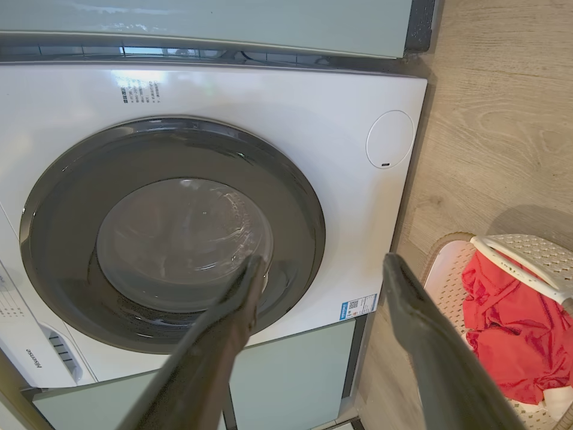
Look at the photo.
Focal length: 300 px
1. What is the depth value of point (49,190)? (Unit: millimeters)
443mm.
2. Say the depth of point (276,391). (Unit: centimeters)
88cm.
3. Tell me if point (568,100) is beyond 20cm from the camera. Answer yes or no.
Yes.
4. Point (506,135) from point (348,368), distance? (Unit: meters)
0.84m.
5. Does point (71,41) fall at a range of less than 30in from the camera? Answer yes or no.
Yes.
